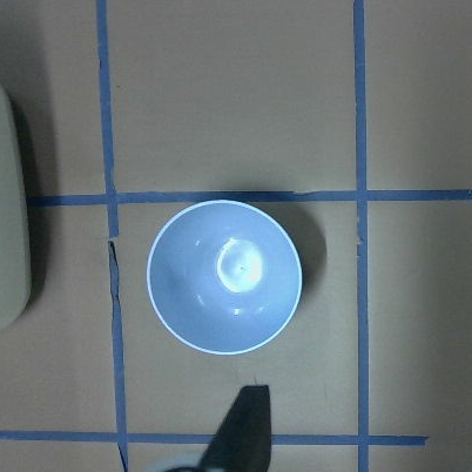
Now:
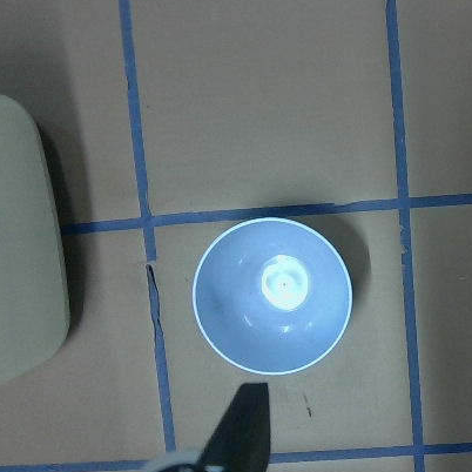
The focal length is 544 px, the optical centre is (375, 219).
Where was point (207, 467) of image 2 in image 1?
on the gripper
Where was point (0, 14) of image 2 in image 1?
out of view
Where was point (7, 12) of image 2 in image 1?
out of view
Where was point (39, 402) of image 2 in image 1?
out of view
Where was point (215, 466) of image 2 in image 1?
on the gripper
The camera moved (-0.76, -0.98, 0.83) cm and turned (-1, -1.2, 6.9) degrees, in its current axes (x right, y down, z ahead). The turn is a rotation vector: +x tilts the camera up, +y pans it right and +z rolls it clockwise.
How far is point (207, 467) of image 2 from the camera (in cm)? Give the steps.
Same point in image 1: it moves with the camera, so can't triangulate
Depth by eye ≈ 11.0 cm
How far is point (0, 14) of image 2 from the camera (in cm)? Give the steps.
Same point in image 1: out of view, so can't triangulate
Depth by eye ≈ 50.0 cm
